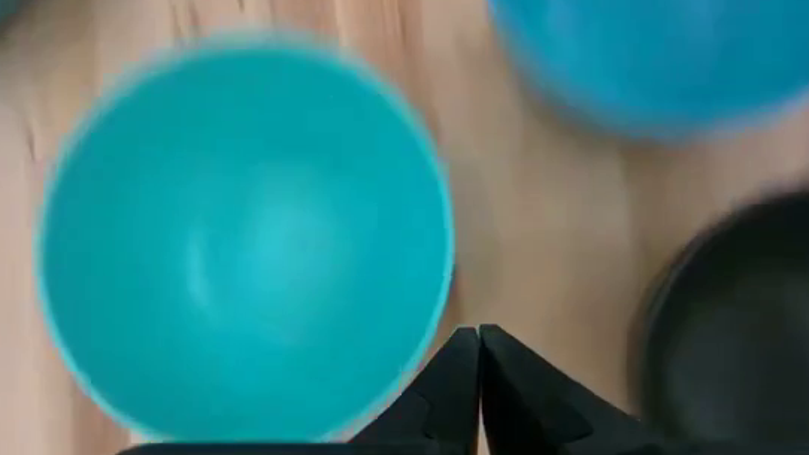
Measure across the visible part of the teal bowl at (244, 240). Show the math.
Physical span: about 14.7 cm
Opposite edges: (39, 239), (453, 239)
Apparent span = 453 - 39 = 414 px
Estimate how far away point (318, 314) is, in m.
0.23
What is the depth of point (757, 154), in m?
0.23
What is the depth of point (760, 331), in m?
0.20
